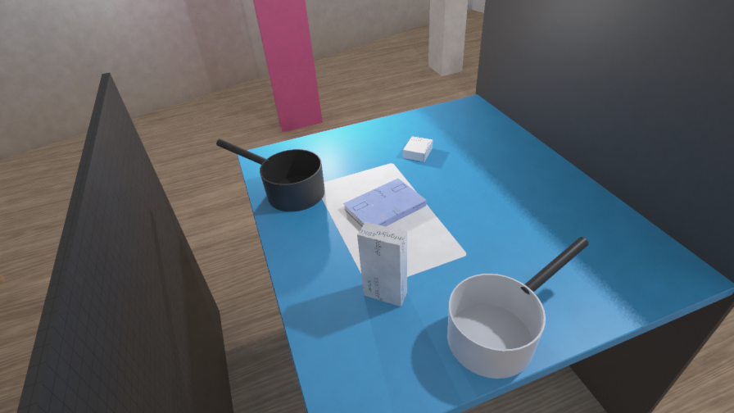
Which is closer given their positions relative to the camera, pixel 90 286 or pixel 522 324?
pixel 90 286

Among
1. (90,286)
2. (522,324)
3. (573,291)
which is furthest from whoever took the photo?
(573,291)

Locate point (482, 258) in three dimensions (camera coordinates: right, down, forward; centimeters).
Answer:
(26.9, 12.2, 101.6)

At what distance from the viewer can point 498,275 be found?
85.3 cm

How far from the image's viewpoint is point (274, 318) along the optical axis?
5.950ft

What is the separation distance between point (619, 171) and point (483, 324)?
0.582 m

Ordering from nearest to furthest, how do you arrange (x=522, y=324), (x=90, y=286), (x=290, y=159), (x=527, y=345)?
(x=90, y=286)
(x=527, y=345)
(x=522, y=324)
(x=290, y=159)

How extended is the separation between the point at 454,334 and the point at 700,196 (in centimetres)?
63.0

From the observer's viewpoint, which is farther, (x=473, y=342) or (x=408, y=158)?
(x=408, y=158)

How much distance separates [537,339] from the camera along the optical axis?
29.40 inches

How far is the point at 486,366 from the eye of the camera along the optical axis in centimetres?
77.2

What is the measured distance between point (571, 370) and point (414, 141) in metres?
1.003

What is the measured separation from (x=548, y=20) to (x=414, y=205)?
64.1 cm

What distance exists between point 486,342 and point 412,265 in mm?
246

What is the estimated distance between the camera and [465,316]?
0.892 meters

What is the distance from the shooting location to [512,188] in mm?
1208

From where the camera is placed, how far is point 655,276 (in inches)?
37.18

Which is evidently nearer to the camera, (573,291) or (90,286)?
(90,286)

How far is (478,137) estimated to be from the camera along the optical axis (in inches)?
55.89

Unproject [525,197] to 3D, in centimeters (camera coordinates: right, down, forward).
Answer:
(42.7, -2.3, 117.2)

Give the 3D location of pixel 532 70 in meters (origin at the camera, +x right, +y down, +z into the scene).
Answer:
(0.505, -0.413, 1.324)

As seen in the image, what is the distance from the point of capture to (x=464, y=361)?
0.802 m

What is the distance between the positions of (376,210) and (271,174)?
0.338 meters
